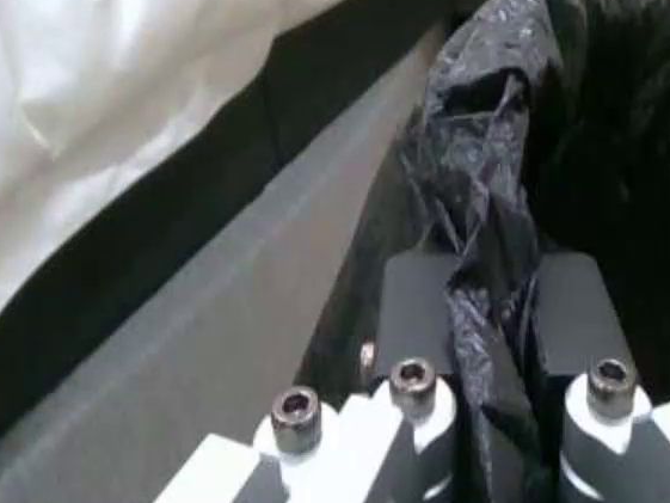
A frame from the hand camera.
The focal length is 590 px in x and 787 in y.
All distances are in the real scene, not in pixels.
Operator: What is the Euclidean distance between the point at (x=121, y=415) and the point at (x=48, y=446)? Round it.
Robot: approx. 5 cm
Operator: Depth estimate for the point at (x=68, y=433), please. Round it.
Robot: approx. 43 cm
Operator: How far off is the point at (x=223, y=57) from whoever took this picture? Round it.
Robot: approx. 47 cm
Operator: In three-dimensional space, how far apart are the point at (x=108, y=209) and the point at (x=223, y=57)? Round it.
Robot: approx. 12 cm
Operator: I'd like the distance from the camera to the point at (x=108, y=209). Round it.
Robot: approx. 44 cm
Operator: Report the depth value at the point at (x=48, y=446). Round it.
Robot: approx. 42 cm
